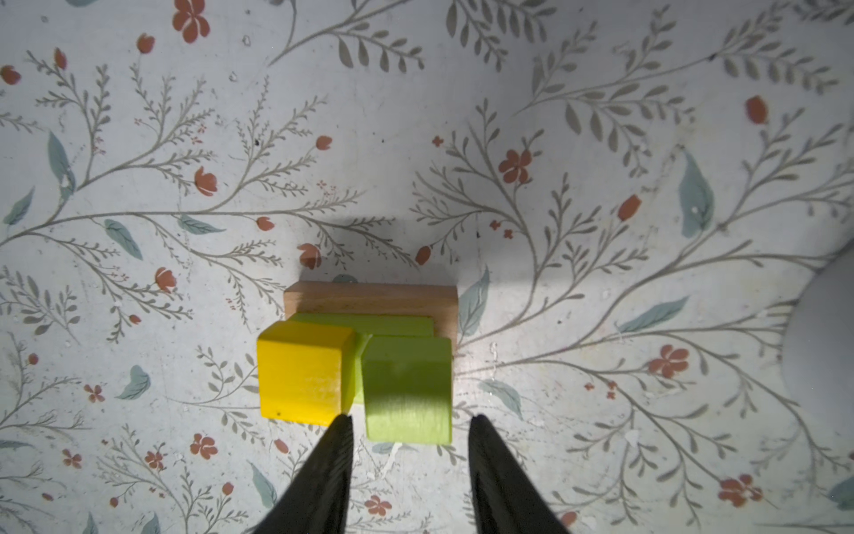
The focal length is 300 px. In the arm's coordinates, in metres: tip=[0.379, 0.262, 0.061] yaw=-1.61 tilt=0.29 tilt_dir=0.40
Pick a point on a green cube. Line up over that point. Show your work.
Green cube: at (407, 366)
Going straight down, the gripper lands at: (410, 419)
Offset right in the picture ≈ -0.001 m
Offset up in the picture ≈ 0.019 m
Picture right, in the arm's axes = (cos(yaw), sin(yaw)) = (cos(-1.61), sin(-1.61)) = (-0.039, -0.999)
Picture up, in the arm's axes = (-sin(yaw), cos(yaw)) = (0.999, -0.039)
Move = offset right · picture right + offset up · picture up = -0.001 · (-0.039, -0.999) + 0.019 · (0.999, -0.039) = (0.019, 0.000) m
Goal = tip + move = (0.379, 0.262) + (0.019, 0.000) = (0.398, 0.262) m
Distance to move = √(0.019² + 0.000²) = 0.019 m
Lined up already (within 0.02 m)? 0.019 < 0.02, so yes
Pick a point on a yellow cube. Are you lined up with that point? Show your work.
Yellow cube: at (307, 354)
Going straight down, the gripper lands at: (410, 419)
Offset right in the picture ≈ -0.035 m
Offset up in the picture ≈ 0.021 m
Picture right, in the arm's axes = (cos(yaw), sin(yaw)) = (cos(-1.61), sin(-1.61)) = (-0.039, -0.999)
Picture up, in the arm's axes = (-sin(yaw), cos(yaw)) = (0.999, -0.039)
Move = offset right · picture right + offset up · picture up = -0.035 · (-0.039, -0.999) + 0.021 · (0.999, -0.039) = (0.022, 0.034) m
Goal = tip + move = (0.379, 0.262) + (0.022, 0.034) = (0.401, 0.296) m
Distance to move = √(0.022² + 0.034²) = 0.040 m
Lined up (within 0.02 m)? 0.040 ≥ 0.02, so no
